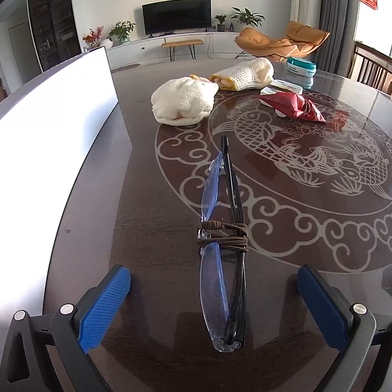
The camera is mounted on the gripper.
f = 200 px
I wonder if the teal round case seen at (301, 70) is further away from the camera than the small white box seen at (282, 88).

yes

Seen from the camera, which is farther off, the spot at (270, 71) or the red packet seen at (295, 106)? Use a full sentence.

Of the spot at (270, 71) and the red packet seen at (295, 106), the one sitting further away is the spot at (270, 71).

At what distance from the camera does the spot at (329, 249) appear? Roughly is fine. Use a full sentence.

From where the picture was taken, the spot at (329, 249) is about 116 millimeters away.

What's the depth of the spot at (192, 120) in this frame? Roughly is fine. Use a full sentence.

In camera coordinates, the spot at (192, 120) has a depth of 203 millimeters.

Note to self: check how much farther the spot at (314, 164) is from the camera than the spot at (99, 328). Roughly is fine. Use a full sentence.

The depth gap between the spot at (99, 328) and the farther spot at (314, 164) is 102 millimeters.

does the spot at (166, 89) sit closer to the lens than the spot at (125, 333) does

no

